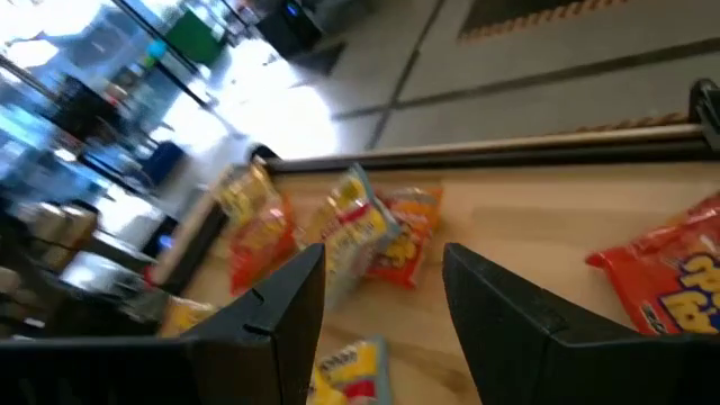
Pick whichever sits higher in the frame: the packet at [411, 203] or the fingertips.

The packet at [411, 203]

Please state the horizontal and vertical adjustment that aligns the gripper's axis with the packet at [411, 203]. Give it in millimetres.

Right 51 mm; down 95 mm

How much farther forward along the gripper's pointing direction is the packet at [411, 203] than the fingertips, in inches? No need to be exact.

About 12 in

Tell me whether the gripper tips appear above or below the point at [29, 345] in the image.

Above

